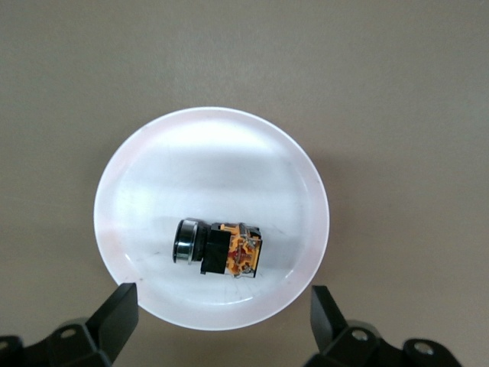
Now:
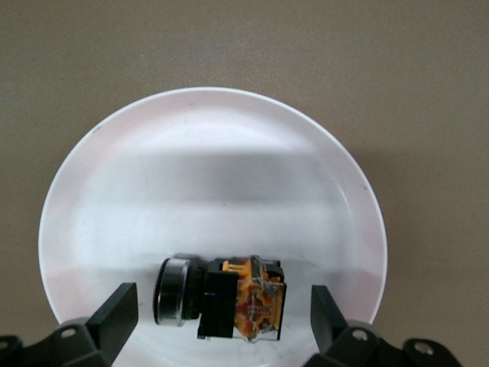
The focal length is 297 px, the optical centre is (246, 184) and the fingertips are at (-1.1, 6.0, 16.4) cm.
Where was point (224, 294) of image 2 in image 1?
[220, 244]
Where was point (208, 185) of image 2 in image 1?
[214, 171]
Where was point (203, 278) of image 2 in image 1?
[207, 234]
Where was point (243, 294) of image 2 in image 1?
[233, 245]
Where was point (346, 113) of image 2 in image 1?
[311, 131]
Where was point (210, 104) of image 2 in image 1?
[221, 118]
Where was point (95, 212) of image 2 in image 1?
[132, 184]
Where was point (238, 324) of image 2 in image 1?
[228, 265]
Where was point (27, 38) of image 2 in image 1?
[94, 58]
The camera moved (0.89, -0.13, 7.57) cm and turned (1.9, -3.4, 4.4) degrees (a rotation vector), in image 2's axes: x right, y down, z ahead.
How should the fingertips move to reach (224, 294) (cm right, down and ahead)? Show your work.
In image 1: (220, 244)
Lens distortion: small
With the camera's turn undone = (220, 244) rotated by (-1.9, 3.4, -4.4) degrees = (243, 255)
Disparity in y = 255 - 294 = -39 px
Pixels from centre = 255 - 184 = 71 px
Depth = (focal length · move down - pixels from centre · move ahead) / disparity = (297 · (-0.13) - 71 · 7.57) / (-39) = (-38.61 - 537.47) / (-39) = -576.08 / (-39) = 14.8 cm
Right of the camera = (x - centre x) · depth / focal length = (224 - 246) · 14.8 / 297 = -1.1 cm
Down from the camera = (y - centre y) · depth / focal length = (294 - 184) · 14.8 / 297 = 5.5 cm
From the fingertips = (right, down, depth) - fingertips = (-1.1, 5.5, 14.8) - (-1.1, 6.0, 16.4) = (0.0, -0.5, -1.6) cm
Between the fingers? yes
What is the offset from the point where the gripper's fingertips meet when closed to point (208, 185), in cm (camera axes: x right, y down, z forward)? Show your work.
In image 1: (214, 171)
Lens distortion: small
With the camera's turn undone = (214, 171) rotated by (-1.9, 3.4, -4.4) degrees = (231, 183)
Disparity in x = 231 - 208 = 23 px
Pixels from centre = 231 - 246 = -15 px
Depth = (focal length · move right - pixels from centre · move ahead) / disparity = (297 · 0.89 - (-15) · 7.57) / 23 = (264.33 - (-113.55)) / 23 = 377.88 / 23 = 16.4 cm
Right of the camera = (x - centre x) · depth / focal length = (208 - 246) · 16.4 / 297 = -2.1 cm
Down from the camera = (y - centre y) · depth / focal length = (185 - 184) · 16.4 / 297 = 0.1 cm
From the fingertips = (right, down, depth) - fingertips = (-2.1, 0.1, 16.4) - (-1.1, 6.0, 16.4) = (-1.0, -5.9, 0.0) cm
Between the fingers? no
